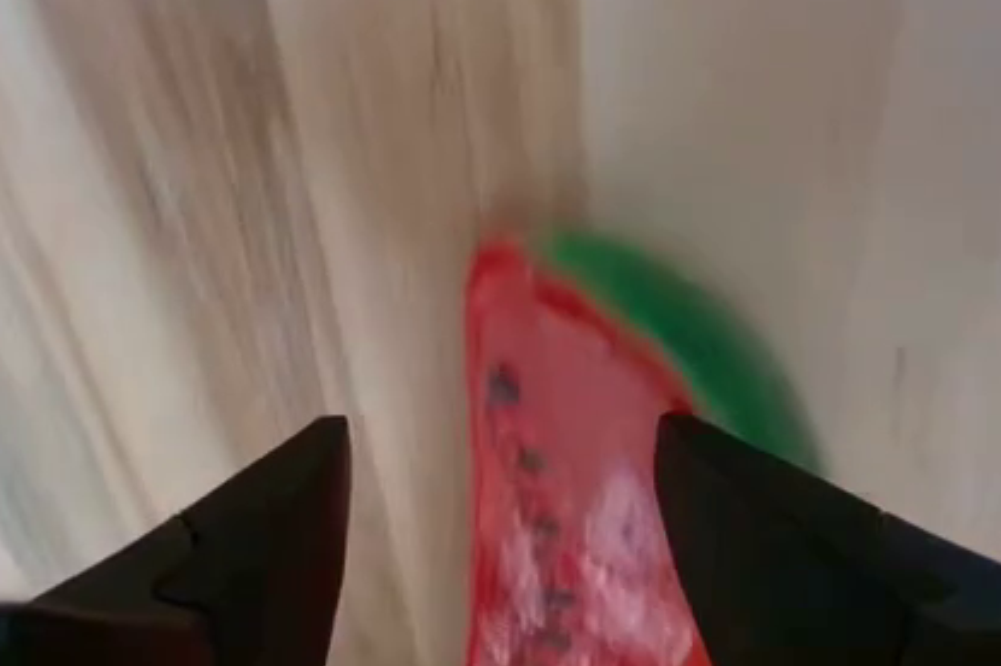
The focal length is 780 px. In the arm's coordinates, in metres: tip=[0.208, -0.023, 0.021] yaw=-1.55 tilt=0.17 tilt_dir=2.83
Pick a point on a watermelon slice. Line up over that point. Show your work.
Watermelon slice: at (601, 343)
Spot straight below the gripper: (498, 353)
Offset right in the picture ≈ 0.017 m
Offset up in the picture ≈ 0.003 m
Picture right, in the arm's axes = (cos(yaw), sin(yaw)) = (cos(-1.55), sin(-1.55)) = (0.021, -1.000)
Picture up, in the arm's axes = (-sin(yaw), cos(yaw)) = (1.000, 0.021)
Move = offset right × picture right + offset up × picture up = 0.017 × (0.021, -1.000) + 0.003 × (1.000, 0.021) = (0.003, -0.017) m
Goal = tip + move = (0.208, -0.023) + (0.003, -0.017) = (0.211, -0.040) m
Length of the move = √(0.003² + (-0.017)²) = 0.017 m
Lined up already (within 0.02 m)? 0.017 < 0.02, so yes
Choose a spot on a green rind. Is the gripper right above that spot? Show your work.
Green rind: at (736, 382)
Spot straight below the gripper: (498, 353)
Offset right in the picture ≈ 0.044 m
Offset up in the picture ≈ -0.009 m
Picture right, in the arm's axes = (cos(yaw), sin(yaw)) = (cos(-1.55), sin(-1.55)) = (0.021, -1.000)
Picture up, in the arm's axes = (-sin(yaw), cos(yaw)) = (1.000, 0.021)
Move = offset right × picture right + offset up × picture up = 0.044 × (0.021, -1.000) + (-0.009) × (1.000, 0.021) = (-0.008, -0.044) m
Goal = tip + move = (0.208, -0.023) + (-0.008, -0.044) = (0.200, -0.067) m
Length of the move = √((-0.008)² + (-0.044)²) = 0.045 m
Lined up (within 0.02 m)? 0.045 ≥ 0.02, so no
